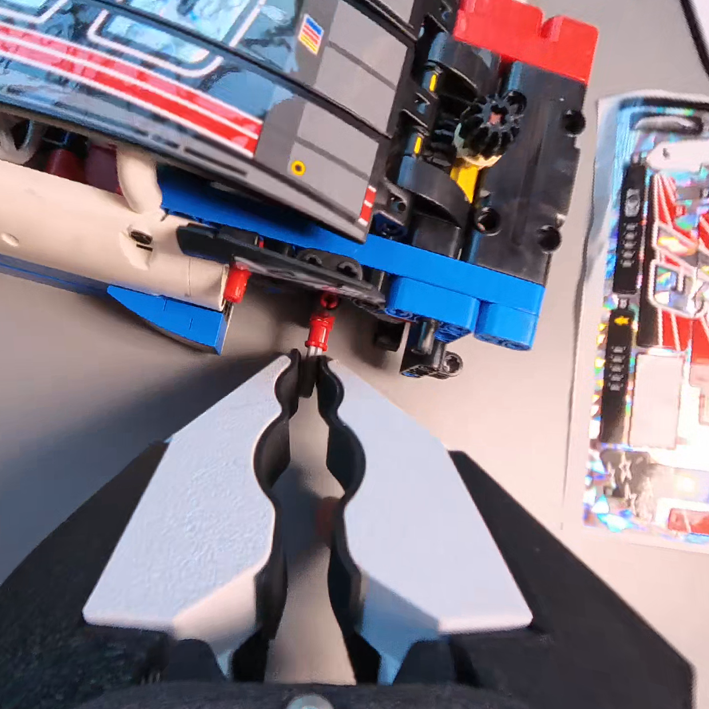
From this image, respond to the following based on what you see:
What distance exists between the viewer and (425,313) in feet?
0.39

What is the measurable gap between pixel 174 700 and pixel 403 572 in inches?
1.39

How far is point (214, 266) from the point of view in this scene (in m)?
0.12

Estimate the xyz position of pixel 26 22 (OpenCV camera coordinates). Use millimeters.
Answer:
(-64, -63, 91)

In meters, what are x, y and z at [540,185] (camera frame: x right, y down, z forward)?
(0.047, -0.043, 0.130)

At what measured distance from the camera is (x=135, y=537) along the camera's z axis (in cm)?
6.9

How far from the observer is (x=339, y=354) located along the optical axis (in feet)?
0.52

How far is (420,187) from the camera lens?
4.61 inches

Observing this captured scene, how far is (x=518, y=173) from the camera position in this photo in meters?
0.13

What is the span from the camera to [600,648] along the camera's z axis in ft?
0.20

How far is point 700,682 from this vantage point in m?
0.17

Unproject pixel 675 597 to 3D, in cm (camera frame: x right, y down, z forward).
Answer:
(11.3, 8.8, 16.8)

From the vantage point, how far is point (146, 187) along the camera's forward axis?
103mm
